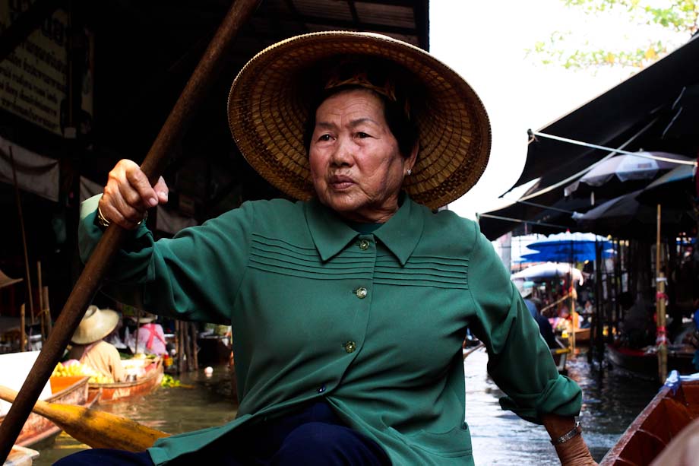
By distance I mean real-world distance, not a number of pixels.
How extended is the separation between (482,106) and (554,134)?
18.5 ft

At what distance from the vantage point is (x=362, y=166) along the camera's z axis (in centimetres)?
212

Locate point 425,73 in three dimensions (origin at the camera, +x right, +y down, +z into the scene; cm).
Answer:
(21, -44, 226)

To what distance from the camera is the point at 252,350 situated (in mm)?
1987

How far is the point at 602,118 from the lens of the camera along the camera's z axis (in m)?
7.54

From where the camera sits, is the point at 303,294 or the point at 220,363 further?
the point at 220,363

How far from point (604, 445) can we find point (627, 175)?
14.6ft

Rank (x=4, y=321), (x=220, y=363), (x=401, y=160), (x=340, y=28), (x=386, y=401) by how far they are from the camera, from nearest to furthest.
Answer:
1. (x=386, y=401)
2. (x=401, y=160)
3. (x=4, y=321)
4. (x=340, y=28)
5. (x=220, y=363)

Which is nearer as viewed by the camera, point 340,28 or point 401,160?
point 401,160

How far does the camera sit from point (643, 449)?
10.7 ft

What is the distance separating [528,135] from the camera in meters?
7.59

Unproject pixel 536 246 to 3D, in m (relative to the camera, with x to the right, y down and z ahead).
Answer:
(5.05, 0.37, 22.17)

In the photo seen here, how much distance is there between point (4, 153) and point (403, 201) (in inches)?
221

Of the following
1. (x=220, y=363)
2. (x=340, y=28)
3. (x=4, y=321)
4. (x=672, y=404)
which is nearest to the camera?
(x=672, y=404)

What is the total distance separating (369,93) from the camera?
2.19 meters

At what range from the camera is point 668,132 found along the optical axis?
6.85 m

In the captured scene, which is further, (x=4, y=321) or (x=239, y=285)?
(x=4, y=321)

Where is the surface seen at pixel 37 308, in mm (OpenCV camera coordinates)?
(-3250, 784, 8531)

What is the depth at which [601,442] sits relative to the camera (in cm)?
693

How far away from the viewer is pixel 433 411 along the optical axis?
1.98m

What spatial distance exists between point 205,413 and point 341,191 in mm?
6970

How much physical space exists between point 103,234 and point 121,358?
8709 millimetres

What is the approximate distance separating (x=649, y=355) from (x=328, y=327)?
986cm
